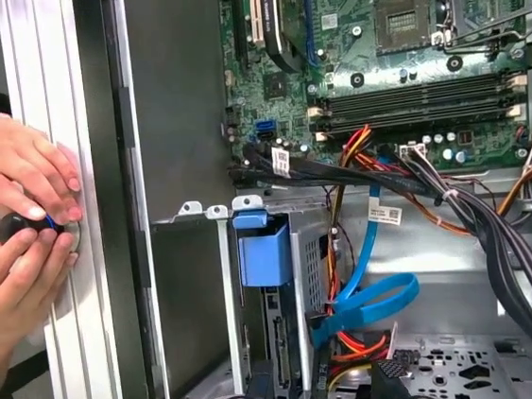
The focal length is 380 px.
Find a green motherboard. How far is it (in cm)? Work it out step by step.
Position in the image: (376, 61)
Endpoints: (226, 85), (525, 85)
Size in pixels = 525 − 226 = 299 px
True size ≈ 24.1 cm
Distance = focal length × true size ÷ size in pixels = 380 × 24.1 ÷ 299 = 30.6 cm
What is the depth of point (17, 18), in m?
0.430
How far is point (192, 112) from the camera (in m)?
0.279
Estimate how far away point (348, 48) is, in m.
0.308
